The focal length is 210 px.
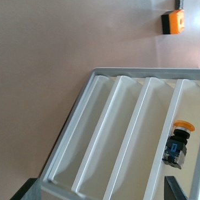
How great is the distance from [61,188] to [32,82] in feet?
0.667

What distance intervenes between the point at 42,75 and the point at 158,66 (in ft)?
1.838

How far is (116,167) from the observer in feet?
1.163

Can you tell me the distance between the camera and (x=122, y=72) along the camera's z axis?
45.7 cm

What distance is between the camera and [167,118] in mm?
353

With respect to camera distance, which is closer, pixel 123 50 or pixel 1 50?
pixel 1 50

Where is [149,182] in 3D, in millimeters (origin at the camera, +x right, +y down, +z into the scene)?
(76, 126, 313)

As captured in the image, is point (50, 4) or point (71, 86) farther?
point (71, 86)

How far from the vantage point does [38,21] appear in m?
0.384

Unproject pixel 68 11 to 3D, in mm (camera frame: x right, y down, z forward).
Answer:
(-63, -181, 436)

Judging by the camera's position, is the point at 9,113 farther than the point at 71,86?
No

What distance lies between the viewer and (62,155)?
438 mm

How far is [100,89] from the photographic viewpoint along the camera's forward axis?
50.4 cm

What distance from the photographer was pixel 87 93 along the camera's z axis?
489mm

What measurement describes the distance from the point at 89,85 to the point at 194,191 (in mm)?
312

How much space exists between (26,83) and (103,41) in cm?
24.1

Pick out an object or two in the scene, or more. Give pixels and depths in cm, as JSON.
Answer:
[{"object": "orange box", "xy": [173, 22], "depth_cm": 77.9}, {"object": "orange-yellow cap", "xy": [184, 125], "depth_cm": 36.1}]

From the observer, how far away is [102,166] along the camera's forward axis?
402 mm
